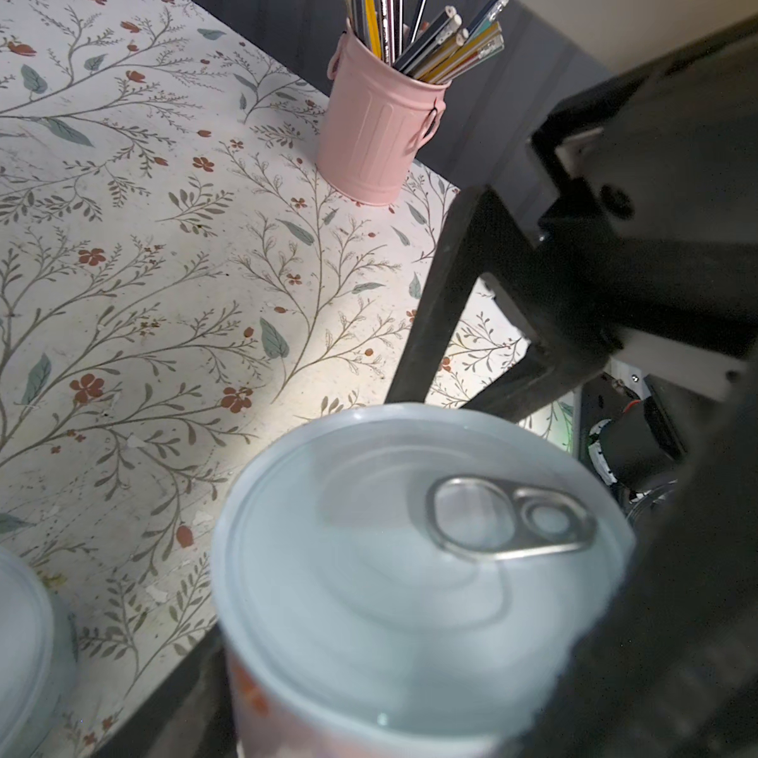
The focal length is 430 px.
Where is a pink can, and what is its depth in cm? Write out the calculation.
Position in the image: (385, 108)
Opposite edges: (335, 188), (395, 70)
Size in pixels = sqrt((395 - 335)**2 + (188 - 70)**2) = 132 px
Physical size ~ 11.0 cm
Distance = focal length * physical size / size in pixels = 430 * 11.0 / 132 = 35.8 cm
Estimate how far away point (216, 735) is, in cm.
7.8
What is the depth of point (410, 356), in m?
0.115
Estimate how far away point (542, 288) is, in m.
0.123
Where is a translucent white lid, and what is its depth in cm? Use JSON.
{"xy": [406, 640], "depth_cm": 6.4}
